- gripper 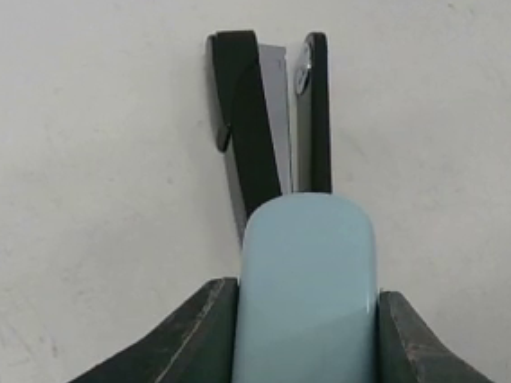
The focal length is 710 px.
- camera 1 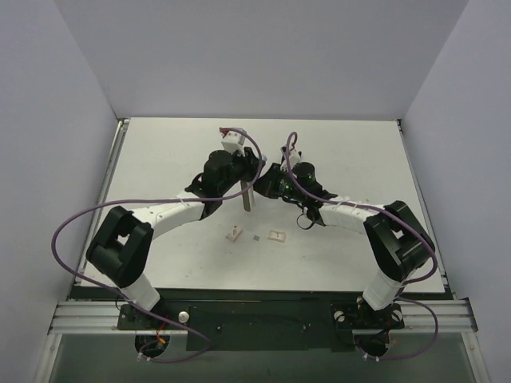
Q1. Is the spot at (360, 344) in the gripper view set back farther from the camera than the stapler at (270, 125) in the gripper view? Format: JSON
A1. {"answer": false}

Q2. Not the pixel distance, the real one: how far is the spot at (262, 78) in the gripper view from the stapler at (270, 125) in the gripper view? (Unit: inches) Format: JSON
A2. {"answer_in": 1.0}

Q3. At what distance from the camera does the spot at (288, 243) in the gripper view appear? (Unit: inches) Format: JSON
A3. {"answer_in": 5.5}

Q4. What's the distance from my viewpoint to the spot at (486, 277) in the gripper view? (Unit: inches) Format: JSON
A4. {"answer_in": 15.1}

